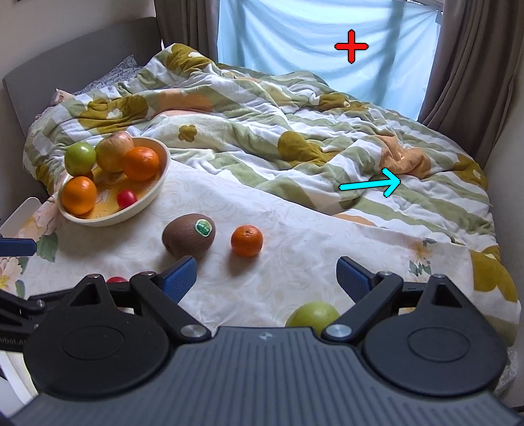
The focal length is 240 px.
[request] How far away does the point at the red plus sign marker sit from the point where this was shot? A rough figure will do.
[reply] 105 centimeters
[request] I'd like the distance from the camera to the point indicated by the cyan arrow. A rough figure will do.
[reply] 66 centimeters
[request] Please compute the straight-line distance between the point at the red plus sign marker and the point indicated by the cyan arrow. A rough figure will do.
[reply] 89 centimeters
